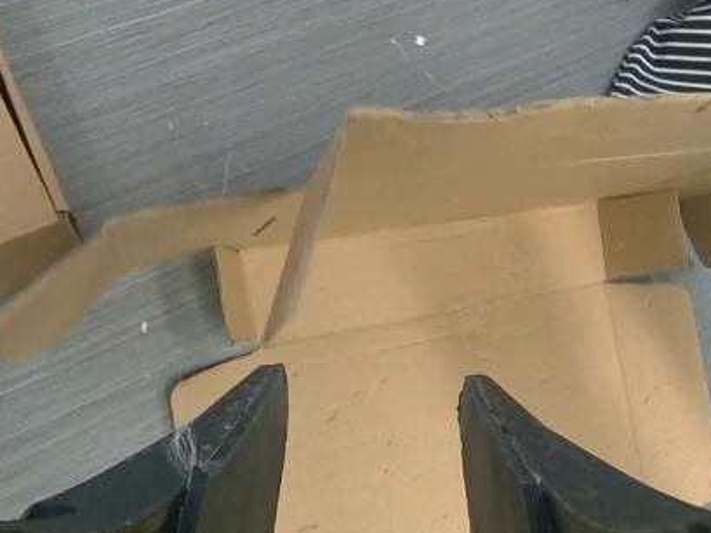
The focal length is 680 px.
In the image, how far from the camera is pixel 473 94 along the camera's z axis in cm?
47.5

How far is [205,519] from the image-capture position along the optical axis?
0.266 feet

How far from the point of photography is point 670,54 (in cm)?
50.9

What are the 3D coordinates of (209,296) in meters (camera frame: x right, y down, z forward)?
(-0.086, 0.018, 0.405)

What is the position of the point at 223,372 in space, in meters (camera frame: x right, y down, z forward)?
(-0.077, 0.062, 0.399)

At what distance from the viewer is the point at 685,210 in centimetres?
45.2

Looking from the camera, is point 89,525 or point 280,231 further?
point 280,231

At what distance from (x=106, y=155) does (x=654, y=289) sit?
1.265 ft

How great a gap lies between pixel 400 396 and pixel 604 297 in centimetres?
17.0

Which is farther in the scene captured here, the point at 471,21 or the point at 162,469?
the point at 471,21

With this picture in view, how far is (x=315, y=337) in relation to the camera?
41.7 cm

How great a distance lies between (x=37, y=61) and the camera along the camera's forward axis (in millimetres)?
395

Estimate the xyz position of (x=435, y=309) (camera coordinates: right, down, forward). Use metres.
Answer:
(0.052, 0.029, 0.443)

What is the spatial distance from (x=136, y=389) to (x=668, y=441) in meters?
0.37

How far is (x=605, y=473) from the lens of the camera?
0.284 ft

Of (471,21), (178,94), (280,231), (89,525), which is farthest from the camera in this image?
(471,21)

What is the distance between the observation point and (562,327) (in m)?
0.47

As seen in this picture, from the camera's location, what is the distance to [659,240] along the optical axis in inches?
17.15

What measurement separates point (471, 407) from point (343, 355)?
0.976ft

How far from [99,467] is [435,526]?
20.5 cm

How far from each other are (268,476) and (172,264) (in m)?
0.29

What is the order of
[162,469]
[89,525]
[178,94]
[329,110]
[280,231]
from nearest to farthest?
[89,525] < [162,469] < [280,231] < [178,94] < [329,110]
